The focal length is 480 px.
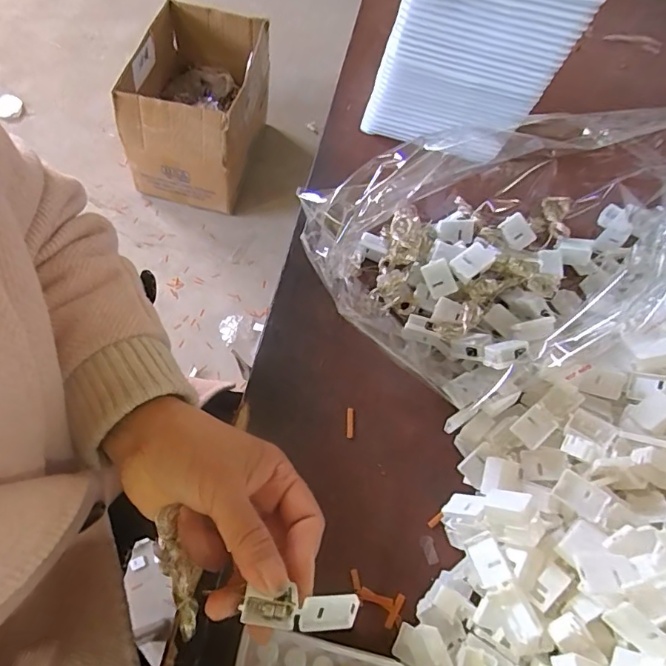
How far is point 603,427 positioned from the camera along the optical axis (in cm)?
33.5

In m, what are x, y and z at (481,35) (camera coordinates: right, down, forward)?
(0.108, -0.224, 0.376)

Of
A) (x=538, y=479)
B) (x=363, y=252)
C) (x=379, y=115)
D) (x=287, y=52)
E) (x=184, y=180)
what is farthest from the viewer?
(x=287, y=52)

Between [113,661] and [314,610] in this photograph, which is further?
[113,661]

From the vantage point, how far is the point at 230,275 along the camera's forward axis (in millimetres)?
1205

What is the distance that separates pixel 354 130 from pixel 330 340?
0.774ft

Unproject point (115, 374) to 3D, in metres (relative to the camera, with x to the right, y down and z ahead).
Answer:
(-0.128, 0.024, 0.267)

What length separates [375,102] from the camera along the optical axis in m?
0.448

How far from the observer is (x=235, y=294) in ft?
3.897

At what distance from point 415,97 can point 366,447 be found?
30.3 cm

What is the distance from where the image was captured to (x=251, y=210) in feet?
4.531

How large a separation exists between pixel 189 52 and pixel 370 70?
100.2 centimetres

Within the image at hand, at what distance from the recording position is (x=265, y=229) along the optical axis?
1.290 metres

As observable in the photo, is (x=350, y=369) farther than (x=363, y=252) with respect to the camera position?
No

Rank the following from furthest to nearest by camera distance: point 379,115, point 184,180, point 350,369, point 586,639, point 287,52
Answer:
1. point 287,52
2. point 184,180
3. point 379,115
4. point 350,369
5. point 586,639

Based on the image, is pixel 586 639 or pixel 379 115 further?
pixel 379 115

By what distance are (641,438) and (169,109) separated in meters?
1.039

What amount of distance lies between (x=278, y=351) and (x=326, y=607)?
18.4 centimetres

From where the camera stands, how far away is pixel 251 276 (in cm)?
121.0

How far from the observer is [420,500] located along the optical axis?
0.341 meters

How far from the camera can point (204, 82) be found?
1.253 metres

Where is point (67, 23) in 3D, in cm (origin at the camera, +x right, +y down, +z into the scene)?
(-92.2, -107.1, 154.3)

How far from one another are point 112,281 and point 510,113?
353 mm
